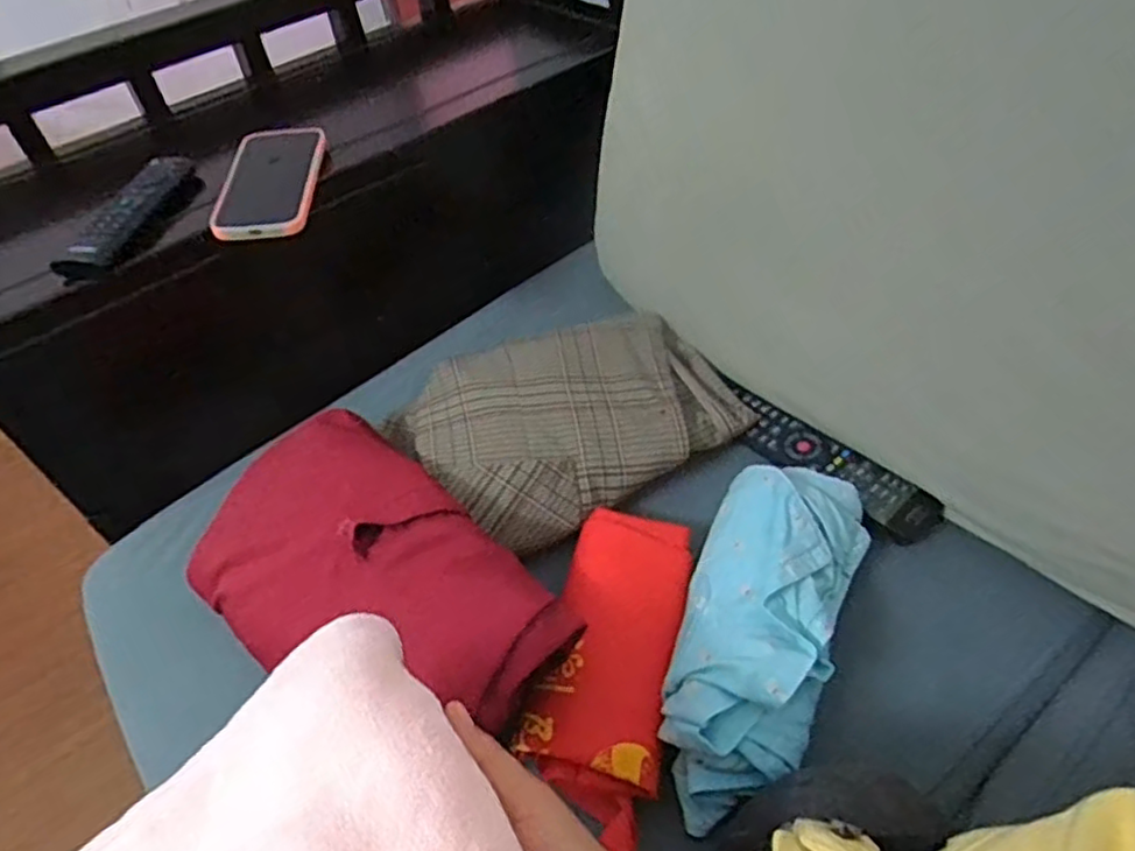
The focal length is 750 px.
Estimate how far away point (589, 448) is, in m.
0.662
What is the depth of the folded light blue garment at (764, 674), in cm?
53.8
